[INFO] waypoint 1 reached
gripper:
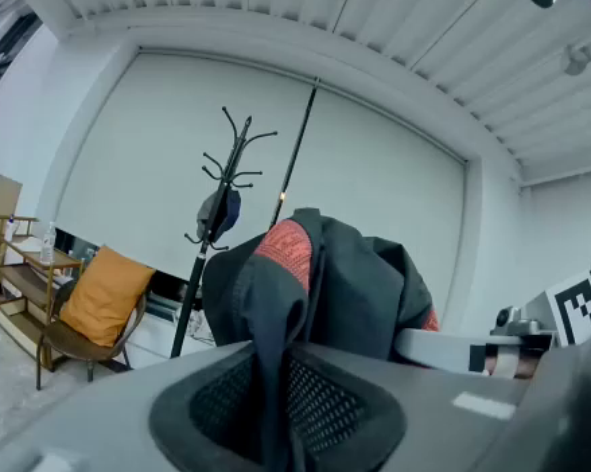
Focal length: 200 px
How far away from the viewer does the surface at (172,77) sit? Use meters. 1.3 m.
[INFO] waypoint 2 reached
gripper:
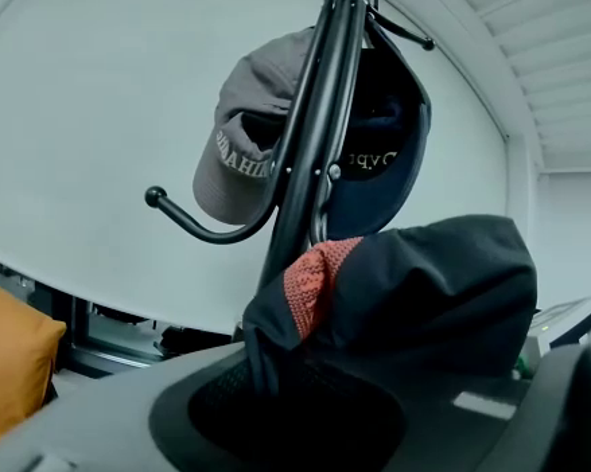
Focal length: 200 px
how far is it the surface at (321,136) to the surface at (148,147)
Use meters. 0.5 m.
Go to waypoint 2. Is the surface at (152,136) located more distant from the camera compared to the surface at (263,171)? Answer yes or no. Yes.
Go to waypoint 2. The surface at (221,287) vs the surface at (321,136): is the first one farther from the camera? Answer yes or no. Yes.
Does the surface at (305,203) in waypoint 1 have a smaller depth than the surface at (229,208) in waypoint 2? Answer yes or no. No.
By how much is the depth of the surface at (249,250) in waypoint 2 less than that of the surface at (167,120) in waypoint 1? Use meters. 0.8 m.
